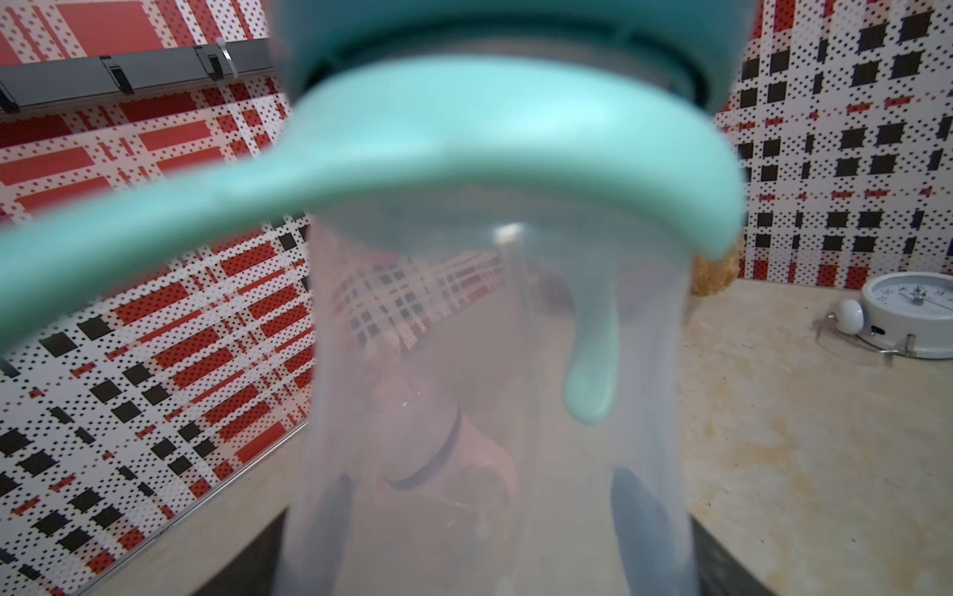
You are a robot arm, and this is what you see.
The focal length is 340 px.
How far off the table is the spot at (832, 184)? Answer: It's 10.6 cm up.
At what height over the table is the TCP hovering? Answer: I'd estimate 22.7 cm.
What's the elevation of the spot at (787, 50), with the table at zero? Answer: It's 27.1 cm up.
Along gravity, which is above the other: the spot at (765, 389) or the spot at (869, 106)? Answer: The spot at (869, 106) is higher.
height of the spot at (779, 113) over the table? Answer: Its height is 20.1 cm.
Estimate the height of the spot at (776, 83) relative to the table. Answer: Its height is 23.7 cm.
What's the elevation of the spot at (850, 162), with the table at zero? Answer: Its height is 13.3 cm.
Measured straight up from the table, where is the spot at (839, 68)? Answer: Its height is 23.8 cm.
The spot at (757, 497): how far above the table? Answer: Its height is 0.0 cm.
